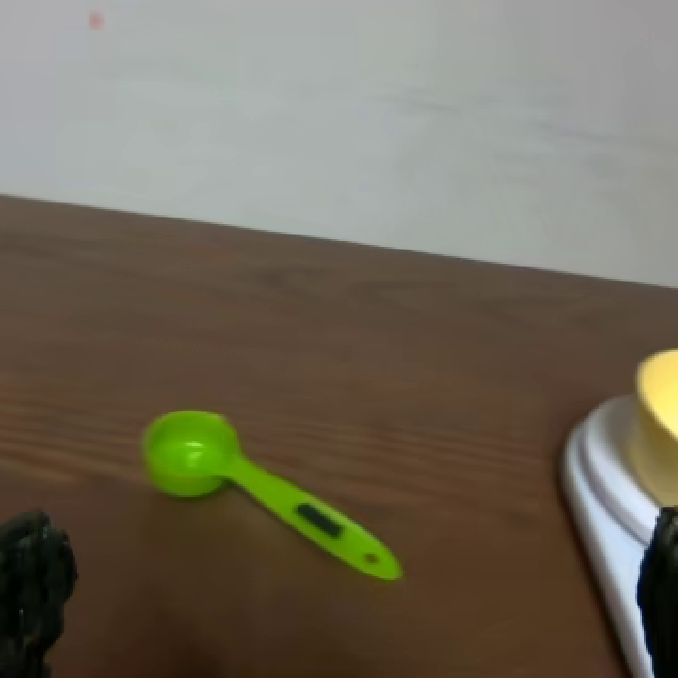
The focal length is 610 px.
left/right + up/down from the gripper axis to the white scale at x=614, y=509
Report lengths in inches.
right 5.0 inches; down 5.5 inches
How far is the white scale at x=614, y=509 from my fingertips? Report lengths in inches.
approx. 10.0 inches
